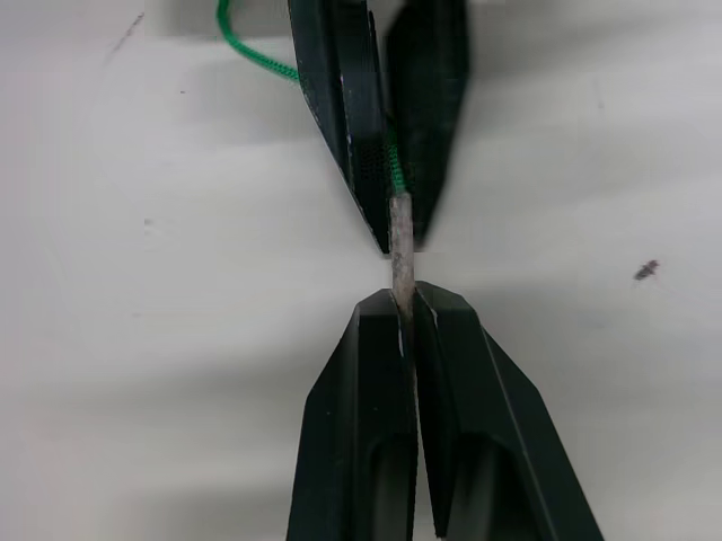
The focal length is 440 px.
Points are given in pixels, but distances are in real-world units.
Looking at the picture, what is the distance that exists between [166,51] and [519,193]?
106 millimetres

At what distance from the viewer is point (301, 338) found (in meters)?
0.104

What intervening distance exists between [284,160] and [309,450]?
0.076m

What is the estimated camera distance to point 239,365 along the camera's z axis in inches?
4.06

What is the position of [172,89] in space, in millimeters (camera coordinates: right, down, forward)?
(-52, -49, 122)

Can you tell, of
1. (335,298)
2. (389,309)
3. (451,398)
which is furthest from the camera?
(335,298)

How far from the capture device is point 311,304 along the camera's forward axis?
0.106 meters

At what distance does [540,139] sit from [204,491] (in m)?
0.119

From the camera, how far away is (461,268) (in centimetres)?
10.7

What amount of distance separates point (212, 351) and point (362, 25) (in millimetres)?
79

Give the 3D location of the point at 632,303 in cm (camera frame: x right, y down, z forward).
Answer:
(6.7, 0.9, 10.8)

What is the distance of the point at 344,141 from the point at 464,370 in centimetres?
5.3

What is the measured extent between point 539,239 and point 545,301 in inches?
0.62

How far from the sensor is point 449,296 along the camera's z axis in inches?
3.43

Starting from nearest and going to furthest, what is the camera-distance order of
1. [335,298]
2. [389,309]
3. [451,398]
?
[451,398], [389,309], [335,298]

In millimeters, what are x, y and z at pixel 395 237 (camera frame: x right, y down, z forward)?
(8, -6, 99)

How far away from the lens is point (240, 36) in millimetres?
125

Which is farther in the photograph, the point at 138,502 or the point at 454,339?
the point at 138,502

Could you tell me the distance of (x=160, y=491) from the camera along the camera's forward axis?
0.098m

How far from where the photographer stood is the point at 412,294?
9.9cm

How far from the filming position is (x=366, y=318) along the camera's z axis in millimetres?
78

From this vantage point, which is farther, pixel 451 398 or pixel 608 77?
pixel 608 77
